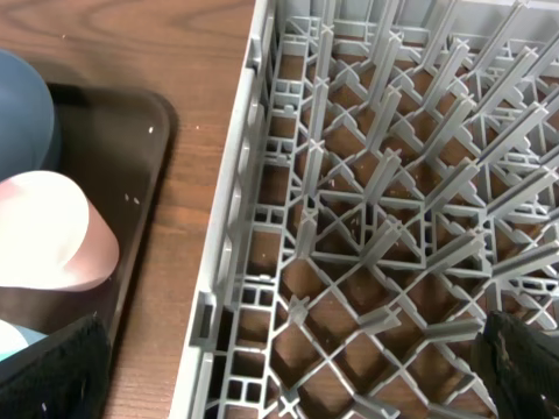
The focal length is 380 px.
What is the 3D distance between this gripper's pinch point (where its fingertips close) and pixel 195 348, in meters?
0.121

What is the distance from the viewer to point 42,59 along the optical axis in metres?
0.400

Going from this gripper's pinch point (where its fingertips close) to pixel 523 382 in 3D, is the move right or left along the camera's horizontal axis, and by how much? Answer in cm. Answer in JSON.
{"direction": "right", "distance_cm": 5.0}

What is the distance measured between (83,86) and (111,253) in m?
0.182

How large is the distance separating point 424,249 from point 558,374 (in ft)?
0.794

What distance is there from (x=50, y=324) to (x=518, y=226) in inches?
15.34

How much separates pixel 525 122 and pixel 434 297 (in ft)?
0.494

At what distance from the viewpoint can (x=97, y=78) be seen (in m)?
0.391

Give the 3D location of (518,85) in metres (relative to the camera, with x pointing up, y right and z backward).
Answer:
(0.123, 0.238, -0.367)

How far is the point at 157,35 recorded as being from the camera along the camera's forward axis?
0.413 meters

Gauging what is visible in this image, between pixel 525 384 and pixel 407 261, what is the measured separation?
0.232m

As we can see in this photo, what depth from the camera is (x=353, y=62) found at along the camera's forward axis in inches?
15.24

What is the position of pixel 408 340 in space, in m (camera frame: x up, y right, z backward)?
(-0.101, 0.099, -0.288)

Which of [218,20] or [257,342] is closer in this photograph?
[257,342]

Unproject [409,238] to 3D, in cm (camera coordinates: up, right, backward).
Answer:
(-2.3, 10.4, -30.1)

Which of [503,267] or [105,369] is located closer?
[105,369]

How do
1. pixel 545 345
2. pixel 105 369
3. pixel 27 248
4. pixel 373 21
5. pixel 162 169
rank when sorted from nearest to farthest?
pixel 545 345
pixel 105 369
pixel 27 248
pixel 162 169
pixel 373 21

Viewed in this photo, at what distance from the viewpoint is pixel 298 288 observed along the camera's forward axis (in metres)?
0.304

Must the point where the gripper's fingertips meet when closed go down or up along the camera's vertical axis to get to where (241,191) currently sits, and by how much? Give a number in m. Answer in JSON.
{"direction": "up", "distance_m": 0.047}

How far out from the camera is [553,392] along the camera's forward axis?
0.070 m

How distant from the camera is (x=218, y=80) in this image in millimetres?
390

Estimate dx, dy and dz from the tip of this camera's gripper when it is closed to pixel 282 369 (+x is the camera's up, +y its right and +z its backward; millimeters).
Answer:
(-86, 0, -190)

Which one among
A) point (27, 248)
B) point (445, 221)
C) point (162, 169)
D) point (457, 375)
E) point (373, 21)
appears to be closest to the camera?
point (27, 248)

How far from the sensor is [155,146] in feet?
1.170

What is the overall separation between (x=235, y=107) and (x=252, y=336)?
171 mm

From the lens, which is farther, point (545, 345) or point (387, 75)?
point (387, 75)

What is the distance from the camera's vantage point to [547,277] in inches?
11.55
